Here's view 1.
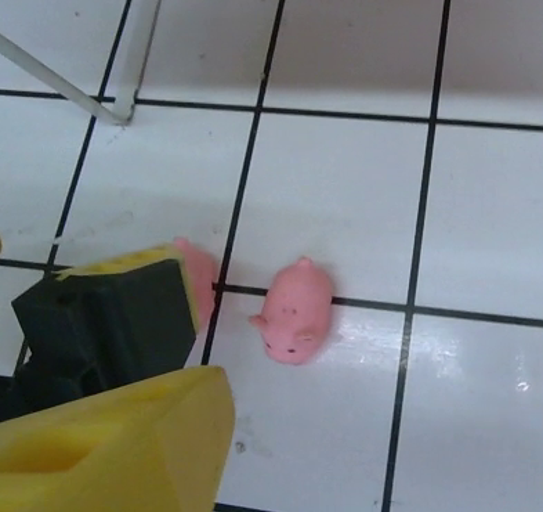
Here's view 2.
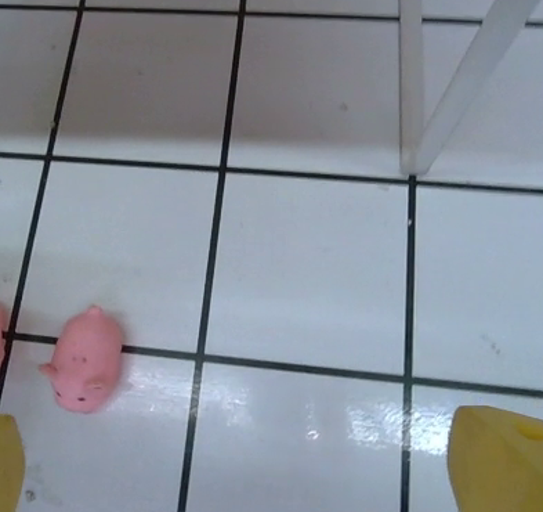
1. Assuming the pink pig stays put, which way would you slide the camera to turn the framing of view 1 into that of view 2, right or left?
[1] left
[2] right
2
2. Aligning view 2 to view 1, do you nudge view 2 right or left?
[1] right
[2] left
1
